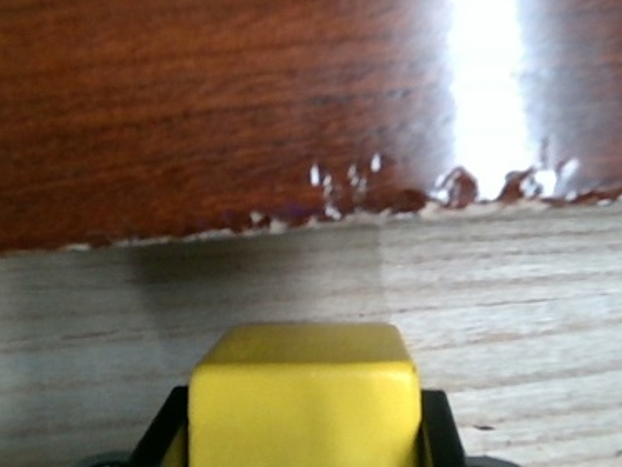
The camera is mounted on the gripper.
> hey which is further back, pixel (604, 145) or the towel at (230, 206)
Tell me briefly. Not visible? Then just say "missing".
missing
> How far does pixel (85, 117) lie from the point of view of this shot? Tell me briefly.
Maybe 10.2 cm.
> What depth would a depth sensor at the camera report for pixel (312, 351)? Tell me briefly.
It's 15.0 cm away.
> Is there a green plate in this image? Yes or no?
no
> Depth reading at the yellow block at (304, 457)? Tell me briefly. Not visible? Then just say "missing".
13.7 cm or so.
